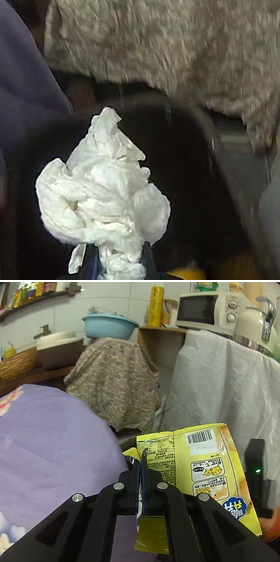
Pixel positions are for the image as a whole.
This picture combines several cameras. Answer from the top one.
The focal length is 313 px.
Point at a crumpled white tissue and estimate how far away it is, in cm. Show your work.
Pixel: (104, 195)
Edges: (72, 245), (164, 195)
Apparent size = √((164 − 72)² + (245 − 195)²) = 105 px
Actual size ≈ 4.1 cm
Distance = focal length × actual size / apparent size = 313 × 4.1 / 105 = 12.2 cm
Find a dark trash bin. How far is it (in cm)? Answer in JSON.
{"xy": [187, 160], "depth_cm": 35.2}
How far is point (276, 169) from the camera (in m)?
0.52
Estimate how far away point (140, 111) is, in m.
0.34
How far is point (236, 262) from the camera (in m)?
0.26
